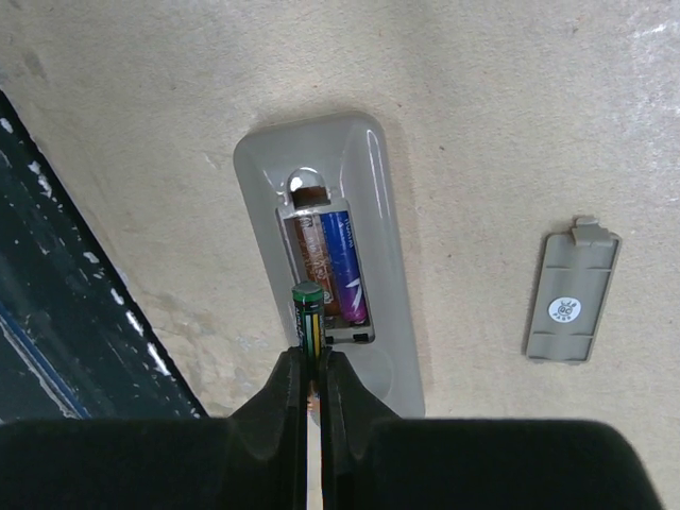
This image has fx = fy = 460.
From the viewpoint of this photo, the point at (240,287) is 7.5in away.
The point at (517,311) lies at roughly 7.1in from the camera.
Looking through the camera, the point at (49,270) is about 7.7in away.
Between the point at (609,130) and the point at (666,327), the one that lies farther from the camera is the point at (666,327).
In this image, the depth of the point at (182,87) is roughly 6.1in.
